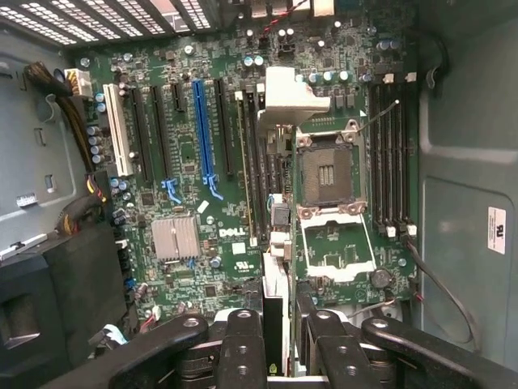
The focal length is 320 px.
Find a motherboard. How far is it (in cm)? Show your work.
Pixel: (205, 192)
Edge pixels: (110, 176), (416, 146)
Span in pixels = sqrt((416 - 110)**2 + (176 - 146)**2) = 307 px
Physical span ~ 30.5 cm
Depth = focal length * physical span / span in pixels = 320 * 30.5 / 307 = 31.8 cm
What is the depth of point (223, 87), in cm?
30.0
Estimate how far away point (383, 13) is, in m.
0.29
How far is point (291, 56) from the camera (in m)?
0.30
